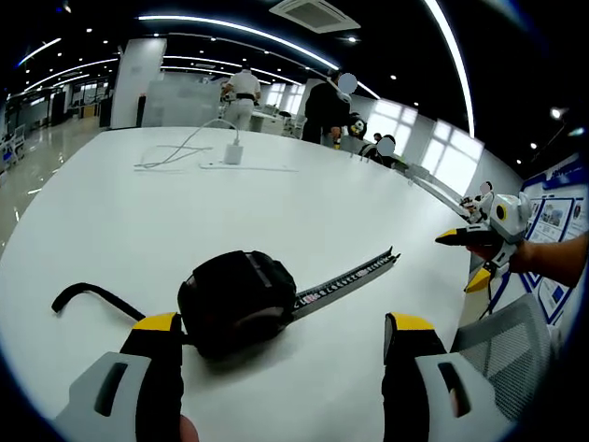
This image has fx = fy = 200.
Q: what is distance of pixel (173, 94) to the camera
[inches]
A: Approx. 28.9 in.
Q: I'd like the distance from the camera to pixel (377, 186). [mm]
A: Approx. 818 mm.
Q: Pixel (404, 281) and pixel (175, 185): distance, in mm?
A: Approx. 451 mm.
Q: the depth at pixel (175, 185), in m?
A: Approx. 0.323 m.
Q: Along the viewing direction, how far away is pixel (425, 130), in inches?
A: Approx. 168.6 in.
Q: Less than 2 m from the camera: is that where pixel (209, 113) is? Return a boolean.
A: True
